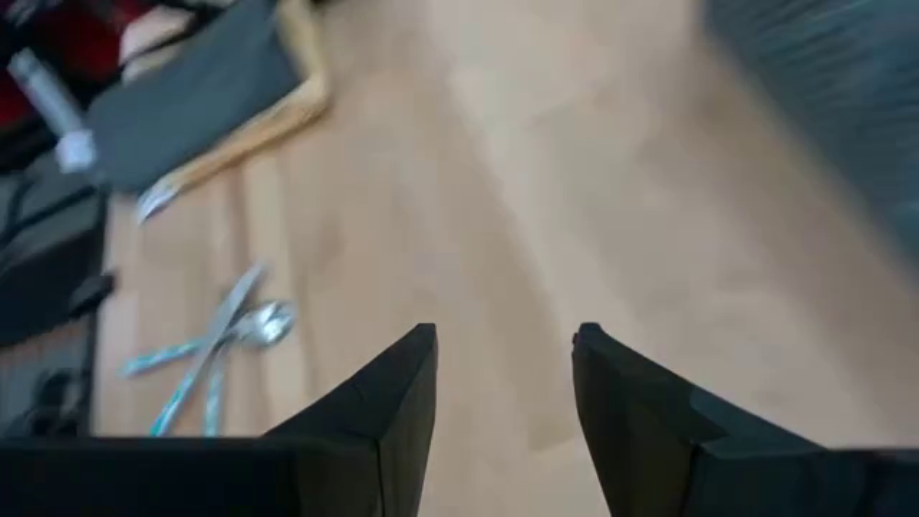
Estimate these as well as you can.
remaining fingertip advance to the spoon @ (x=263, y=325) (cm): 26
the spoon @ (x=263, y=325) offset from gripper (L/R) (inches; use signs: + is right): -7
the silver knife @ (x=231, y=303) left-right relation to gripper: left
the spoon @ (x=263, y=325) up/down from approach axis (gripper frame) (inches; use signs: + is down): 5
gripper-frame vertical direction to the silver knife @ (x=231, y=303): down
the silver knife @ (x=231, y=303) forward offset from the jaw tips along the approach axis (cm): 28
